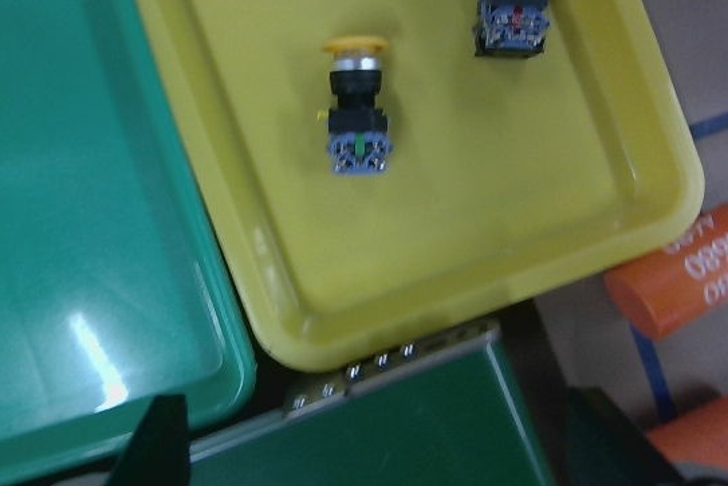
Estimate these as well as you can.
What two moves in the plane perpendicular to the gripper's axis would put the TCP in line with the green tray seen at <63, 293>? 16.6 centimetres left / 3.1 centimetres down
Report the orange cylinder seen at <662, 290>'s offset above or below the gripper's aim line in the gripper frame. 2.1 centimetres down
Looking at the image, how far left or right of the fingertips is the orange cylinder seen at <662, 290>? 16.8 centimetres right
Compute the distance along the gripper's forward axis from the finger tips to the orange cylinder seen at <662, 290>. 17.4 centimetres
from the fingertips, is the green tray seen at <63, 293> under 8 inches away no
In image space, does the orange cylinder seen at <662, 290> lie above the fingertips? yes
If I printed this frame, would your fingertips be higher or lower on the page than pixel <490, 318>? lower
